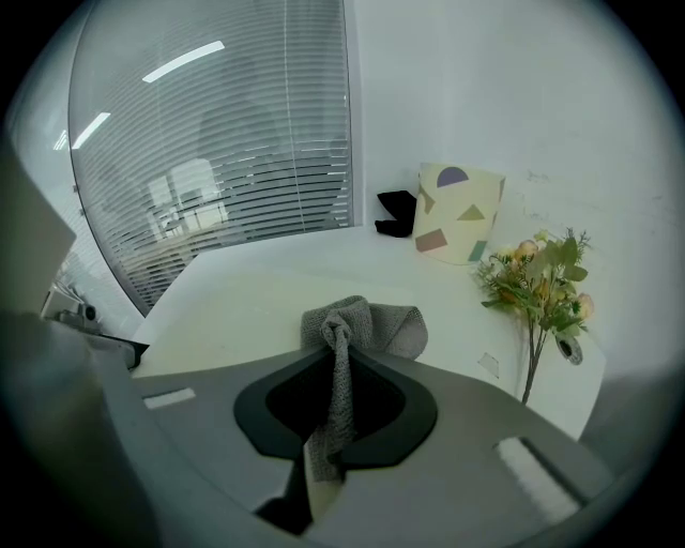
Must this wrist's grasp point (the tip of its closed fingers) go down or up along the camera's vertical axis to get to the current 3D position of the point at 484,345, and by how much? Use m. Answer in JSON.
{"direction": "down", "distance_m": 0.038}

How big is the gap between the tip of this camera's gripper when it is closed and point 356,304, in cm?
4.0

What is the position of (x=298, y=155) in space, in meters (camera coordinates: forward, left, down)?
(0.374, 0.122, -0.312)

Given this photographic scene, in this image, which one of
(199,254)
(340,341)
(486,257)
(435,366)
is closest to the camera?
(340,341)

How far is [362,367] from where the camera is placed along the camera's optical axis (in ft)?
0.265

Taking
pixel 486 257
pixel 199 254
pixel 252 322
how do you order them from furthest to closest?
pixel 199 254
pixel 486 257
pixel 252 322

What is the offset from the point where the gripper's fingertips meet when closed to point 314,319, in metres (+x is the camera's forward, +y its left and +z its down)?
(0.023, 0.017, -0.013)

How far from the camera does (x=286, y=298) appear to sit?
246 millimetres

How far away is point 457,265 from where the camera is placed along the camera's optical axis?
28.6 cm

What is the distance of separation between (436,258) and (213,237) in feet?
2.063

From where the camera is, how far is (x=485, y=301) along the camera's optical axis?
0.204m

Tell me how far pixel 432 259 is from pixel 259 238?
0.488 m

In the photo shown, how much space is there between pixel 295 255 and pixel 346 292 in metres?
0.170

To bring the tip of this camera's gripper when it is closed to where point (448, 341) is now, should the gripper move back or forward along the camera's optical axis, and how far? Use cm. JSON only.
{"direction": "forward", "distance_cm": 5.8}

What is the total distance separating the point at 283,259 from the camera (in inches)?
13.61

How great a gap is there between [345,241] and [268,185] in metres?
0.272

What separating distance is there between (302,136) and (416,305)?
18.72 inches

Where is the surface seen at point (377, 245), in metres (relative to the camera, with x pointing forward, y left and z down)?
(0.369, -0.079, -0.060)

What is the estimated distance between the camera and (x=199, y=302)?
0.785ft

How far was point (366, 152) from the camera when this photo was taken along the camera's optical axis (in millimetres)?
366

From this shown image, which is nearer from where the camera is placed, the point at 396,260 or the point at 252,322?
the point at 252,322

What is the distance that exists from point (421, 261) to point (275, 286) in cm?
28.1

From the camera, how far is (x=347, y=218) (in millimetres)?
493

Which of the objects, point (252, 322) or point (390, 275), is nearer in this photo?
point (252, 322)

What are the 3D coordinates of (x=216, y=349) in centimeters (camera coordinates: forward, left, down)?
(16.9, 16.6, 10.3)

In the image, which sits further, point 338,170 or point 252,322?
point 338,170

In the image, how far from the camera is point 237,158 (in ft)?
1.103
